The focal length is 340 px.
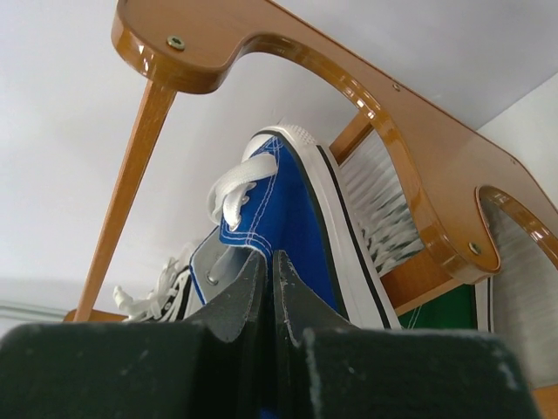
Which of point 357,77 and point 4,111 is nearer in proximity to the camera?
point 357,77

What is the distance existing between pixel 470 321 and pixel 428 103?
0.154 meters

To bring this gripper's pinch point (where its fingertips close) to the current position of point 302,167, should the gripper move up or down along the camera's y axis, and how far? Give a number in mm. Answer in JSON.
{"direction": "up", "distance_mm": 44}

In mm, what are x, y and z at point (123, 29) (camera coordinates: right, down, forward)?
(-48, -56, 104)

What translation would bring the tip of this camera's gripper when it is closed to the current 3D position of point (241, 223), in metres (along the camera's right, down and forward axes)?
(-0.014, -0.015, 0.015)

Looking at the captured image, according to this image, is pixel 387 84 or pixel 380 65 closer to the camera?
pixel 387 84

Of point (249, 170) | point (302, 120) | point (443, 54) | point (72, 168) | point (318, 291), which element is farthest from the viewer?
point (72, 168)

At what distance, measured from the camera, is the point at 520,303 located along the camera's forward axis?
0.832 feet

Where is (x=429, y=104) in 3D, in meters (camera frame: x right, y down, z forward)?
(0.104, -0.074, 0.234)

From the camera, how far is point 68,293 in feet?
2.459

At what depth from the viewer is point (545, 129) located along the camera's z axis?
0.281m

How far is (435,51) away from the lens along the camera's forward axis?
276mm

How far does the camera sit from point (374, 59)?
0.936ft

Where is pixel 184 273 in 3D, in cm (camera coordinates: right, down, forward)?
(-10.6, 6.9, 38.3)

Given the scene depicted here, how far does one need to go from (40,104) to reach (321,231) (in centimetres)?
32.6

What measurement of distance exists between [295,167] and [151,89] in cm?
8.7

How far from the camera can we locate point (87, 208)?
1.548 ft

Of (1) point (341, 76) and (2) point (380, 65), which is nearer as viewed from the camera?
(1) point (341, 76)

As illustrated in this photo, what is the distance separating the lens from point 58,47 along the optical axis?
28.2 centimetres

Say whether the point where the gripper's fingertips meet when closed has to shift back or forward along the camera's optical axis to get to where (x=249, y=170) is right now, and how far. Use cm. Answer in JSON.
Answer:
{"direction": "forward", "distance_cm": 2.9}

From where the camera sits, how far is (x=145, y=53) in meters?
0.104

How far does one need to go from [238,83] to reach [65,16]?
0.140 metres

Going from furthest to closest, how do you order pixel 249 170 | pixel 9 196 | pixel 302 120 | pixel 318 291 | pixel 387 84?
pixel 9 196, pixel 302 120, pixel 387 84, pixel 249 170, pixel 318 291

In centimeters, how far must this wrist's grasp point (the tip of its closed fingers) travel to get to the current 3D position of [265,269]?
3.3

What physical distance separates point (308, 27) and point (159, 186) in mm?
295

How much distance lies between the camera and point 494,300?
270 mm

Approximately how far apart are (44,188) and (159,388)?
50.4 centimetres
